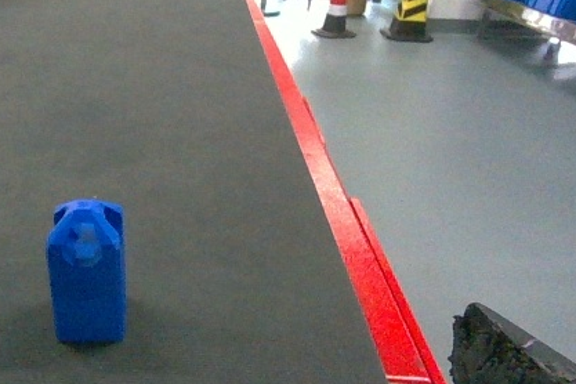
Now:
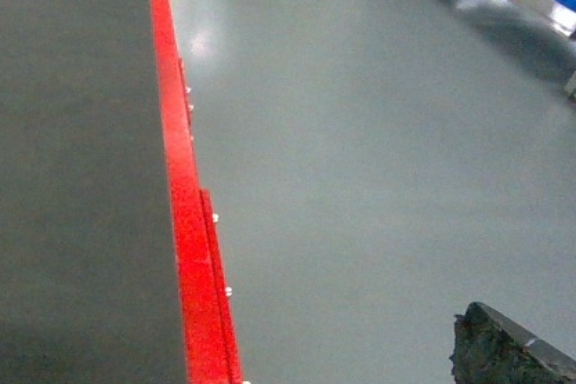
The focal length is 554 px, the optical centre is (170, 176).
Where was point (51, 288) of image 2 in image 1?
[225, 273]
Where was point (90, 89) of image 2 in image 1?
[225, 123]
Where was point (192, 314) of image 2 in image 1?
[368, 296]
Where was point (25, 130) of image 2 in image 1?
[173, 154]
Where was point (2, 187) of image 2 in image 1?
[161, 196]
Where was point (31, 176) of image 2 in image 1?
[186, 188]
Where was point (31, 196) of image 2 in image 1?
[189, 203]
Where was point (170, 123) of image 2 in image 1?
[306, 147]
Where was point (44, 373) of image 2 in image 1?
[234, 341]
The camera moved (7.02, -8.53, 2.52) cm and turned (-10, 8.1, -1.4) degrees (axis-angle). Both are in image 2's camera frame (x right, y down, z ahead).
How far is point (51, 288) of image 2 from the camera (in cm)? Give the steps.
Same point in image 1: (225, 273)
Lens distortion: small
With the camera's turn undone = (225, 273) rotated by (10, -8.1, 1.4) degrees = (145, 175)
Parallax in y = 175 − 288 = -113 px
Pixels from centre = 175 − 176 = -1 px
Depth = (focal length × move down − pixels from centre × move ahead) ÷ parallax = (554 × (-8.53) − (-1) × 2.52) ÷ (-113) = (-4725.62 − (-2.52)) ÷ (-113) = -4723.1 ÷ (-113) = 41.8 cm
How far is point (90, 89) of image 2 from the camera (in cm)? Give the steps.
Same point in image 1: (225, 123)
Lens distortion: small
With the camera's turn undone = (225, 123) rotated by (10, -8.1, 1.4) degrees = (149, 23)
Parallax in y = 23 − 89 = -66 px
Pixels from centre = 23 − 176 = -153 px
Depth = (focal length × move down − pixels from centre × move ahead) ÷ parallax = (554 × (-8.53) − (-153) × 2.52) ÷ (-66) = (-4725.62 − (-385.56)) ÷ (-66) = -4340.06 ÷ (-66) = 65.8 cm
